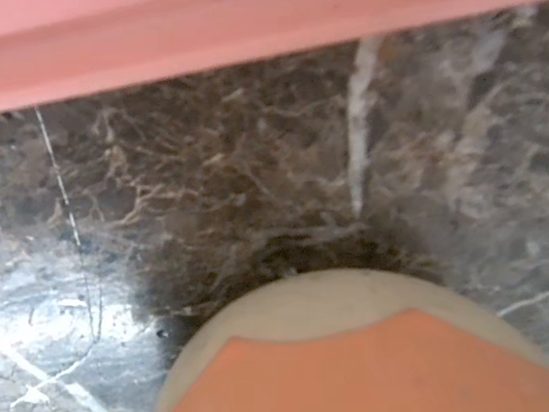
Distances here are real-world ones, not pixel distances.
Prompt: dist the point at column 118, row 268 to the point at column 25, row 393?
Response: About 4.8 cm, straight-line.

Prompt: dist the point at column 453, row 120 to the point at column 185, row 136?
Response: About 5.4 cm, straight-line.

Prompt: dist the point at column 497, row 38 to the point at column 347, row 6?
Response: About 3.5 cm, straight-line.

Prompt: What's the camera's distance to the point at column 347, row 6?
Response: Maybe 8.6 cm.

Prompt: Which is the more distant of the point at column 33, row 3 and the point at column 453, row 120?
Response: Looks like the point at column 453, row 120.

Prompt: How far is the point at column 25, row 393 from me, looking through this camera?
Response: It's 11.4 cm away.

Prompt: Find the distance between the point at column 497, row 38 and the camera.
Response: Close to 10.6 cm.

